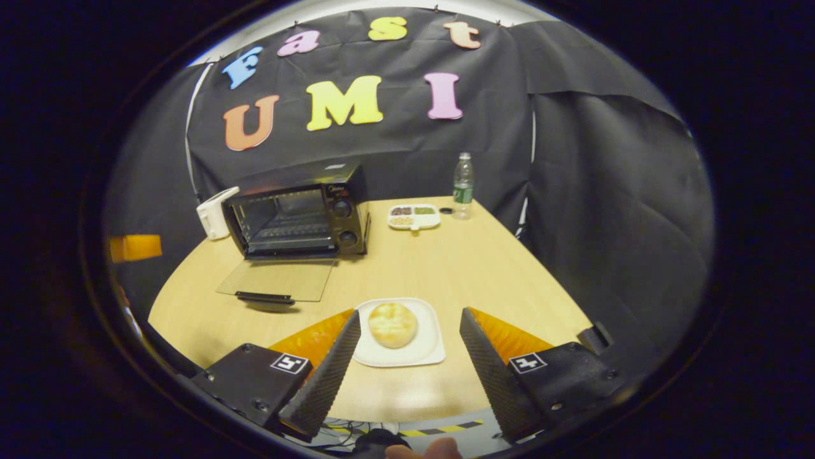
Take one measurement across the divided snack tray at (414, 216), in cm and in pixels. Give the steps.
Actual span ≈ 15.4 cm
Edges: (388, 217), (440, 217)
Span in the image = 440 - 388 = 52 px
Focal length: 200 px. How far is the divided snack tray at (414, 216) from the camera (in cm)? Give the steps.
Distance from the camera = focal length × actual span / span in the image = 200 × 15.4 / 52 = 59.2 cm
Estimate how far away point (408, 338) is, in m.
0.254
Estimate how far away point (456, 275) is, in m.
0.395
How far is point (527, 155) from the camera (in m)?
0.844
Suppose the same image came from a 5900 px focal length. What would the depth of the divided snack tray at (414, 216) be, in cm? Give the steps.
Distance from the camera = focal length × actual span / span in the image = 5900 × 15.4 / 52 = 1747.3 cm
